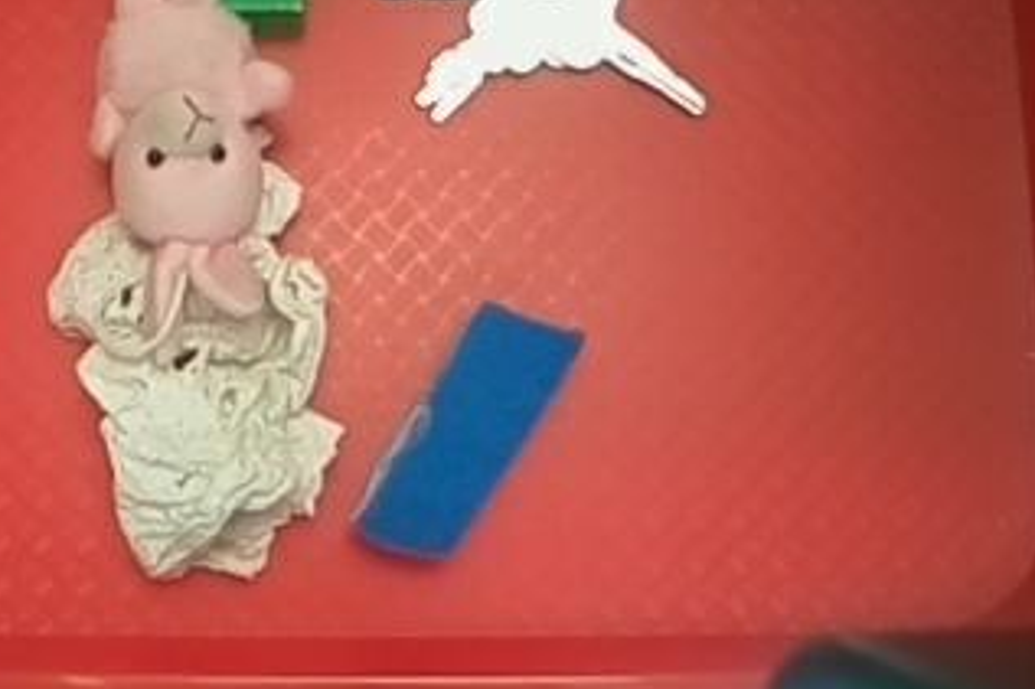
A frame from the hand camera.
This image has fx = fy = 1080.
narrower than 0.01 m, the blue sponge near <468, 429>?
no
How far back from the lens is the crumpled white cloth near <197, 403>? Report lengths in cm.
28.8 cm
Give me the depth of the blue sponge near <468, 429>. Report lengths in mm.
292 mm
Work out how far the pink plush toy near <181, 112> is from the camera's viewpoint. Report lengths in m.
0.280 m
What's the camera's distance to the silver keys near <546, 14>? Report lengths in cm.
31.2 cm
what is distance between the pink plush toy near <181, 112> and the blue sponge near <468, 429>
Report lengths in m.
0.113 m
